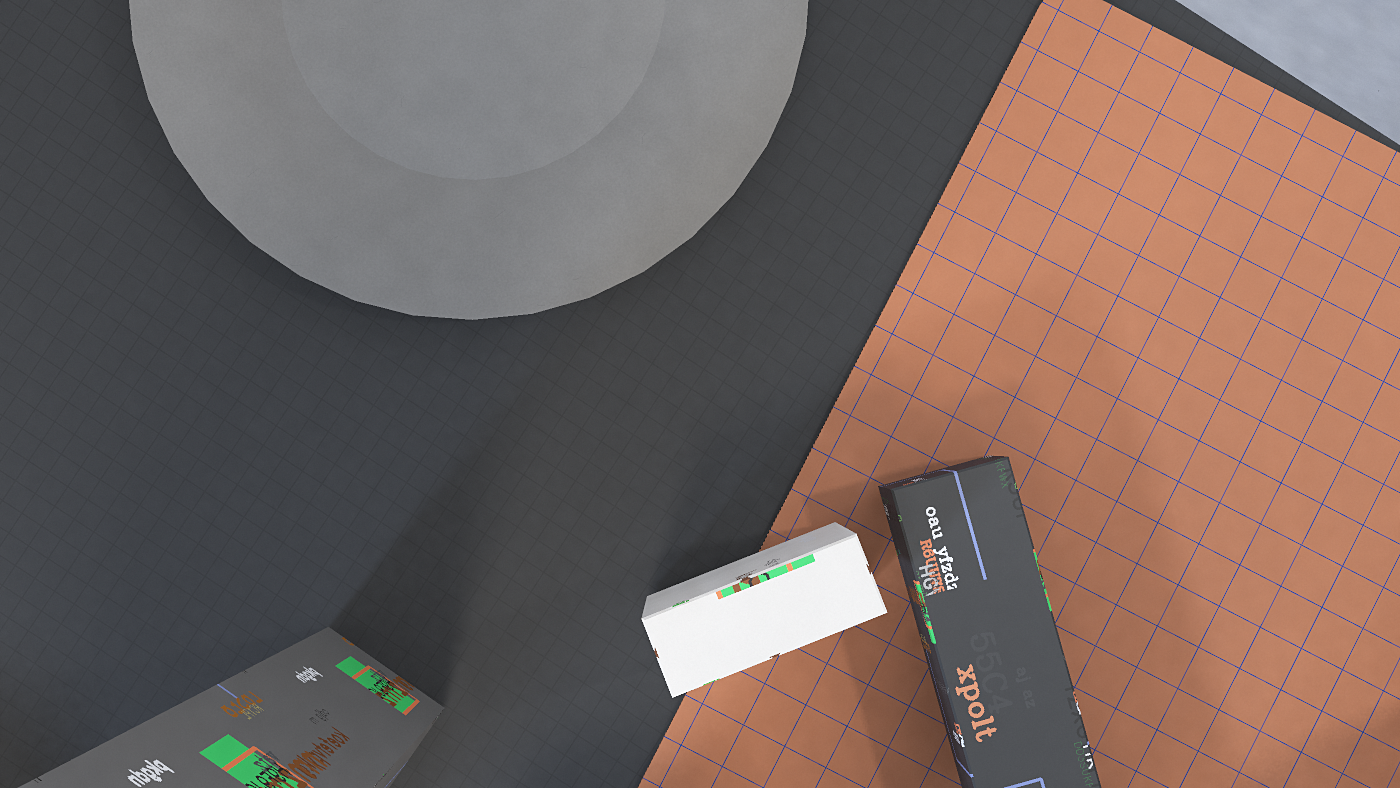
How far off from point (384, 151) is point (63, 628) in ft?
0.686

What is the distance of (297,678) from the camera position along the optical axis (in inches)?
19.23

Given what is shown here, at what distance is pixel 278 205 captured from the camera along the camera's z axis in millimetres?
563

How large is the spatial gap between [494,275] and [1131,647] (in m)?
0.268

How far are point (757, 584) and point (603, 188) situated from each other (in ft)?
0.527

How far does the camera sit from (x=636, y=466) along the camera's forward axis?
574 millimetres

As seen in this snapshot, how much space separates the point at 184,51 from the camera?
22.23 inches

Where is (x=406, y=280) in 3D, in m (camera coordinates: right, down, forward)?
(-0.105, -0.041, 0.562)

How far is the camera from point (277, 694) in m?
0.461

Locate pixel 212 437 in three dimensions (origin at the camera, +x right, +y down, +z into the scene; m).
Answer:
(-0.178, 0.016, 0.573)

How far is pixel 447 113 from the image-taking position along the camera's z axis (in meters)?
0.574

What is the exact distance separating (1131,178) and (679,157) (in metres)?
0.166

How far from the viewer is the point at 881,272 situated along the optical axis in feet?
1.894

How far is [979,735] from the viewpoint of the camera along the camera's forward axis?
53.3 cm

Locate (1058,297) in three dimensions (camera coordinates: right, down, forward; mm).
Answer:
(131, -35, 575)

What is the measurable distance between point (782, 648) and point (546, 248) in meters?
0.170

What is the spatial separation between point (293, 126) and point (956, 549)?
28.1cm

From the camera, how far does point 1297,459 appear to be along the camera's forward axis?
0.574m
